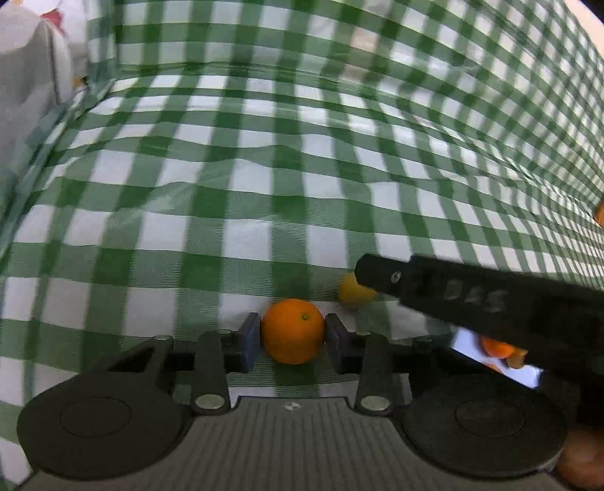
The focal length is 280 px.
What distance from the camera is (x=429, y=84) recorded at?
333 mm

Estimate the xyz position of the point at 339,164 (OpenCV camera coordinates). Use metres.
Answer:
(0.043, -0.082, 0.256)

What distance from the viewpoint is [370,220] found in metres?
0.231

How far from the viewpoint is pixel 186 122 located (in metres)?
0.239

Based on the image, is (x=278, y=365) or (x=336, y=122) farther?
(x=336, y=122)

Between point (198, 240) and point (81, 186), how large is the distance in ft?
0.372

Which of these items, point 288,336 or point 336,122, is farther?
point 336,122

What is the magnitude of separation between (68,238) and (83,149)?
9.9cm

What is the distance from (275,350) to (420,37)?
41.9 cm

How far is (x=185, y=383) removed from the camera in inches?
5.17

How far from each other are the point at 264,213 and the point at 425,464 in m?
0.189

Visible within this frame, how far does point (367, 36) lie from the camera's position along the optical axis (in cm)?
27.9

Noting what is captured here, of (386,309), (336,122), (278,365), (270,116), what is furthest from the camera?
(336,122)

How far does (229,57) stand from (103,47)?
0.161m

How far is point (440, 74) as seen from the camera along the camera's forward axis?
1.044 feet

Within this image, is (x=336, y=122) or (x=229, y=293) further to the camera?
(x=336, y=122)

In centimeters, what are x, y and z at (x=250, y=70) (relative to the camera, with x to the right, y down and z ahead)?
(-5.7, -23.3, 30.4)

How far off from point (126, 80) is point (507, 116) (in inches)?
24.40

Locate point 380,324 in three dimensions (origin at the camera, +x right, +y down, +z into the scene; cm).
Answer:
(6.2, 5.3, 19.2)

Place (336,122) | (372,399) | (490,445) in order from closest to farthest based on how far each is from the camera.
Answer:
(490,445) < (372,399) < (336,122)

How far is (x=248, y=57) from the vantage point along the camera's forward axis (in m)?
0.291

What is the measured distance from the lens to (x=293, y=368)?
0.160m

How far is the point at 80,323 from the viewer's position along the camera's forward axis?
12.9 centimetres
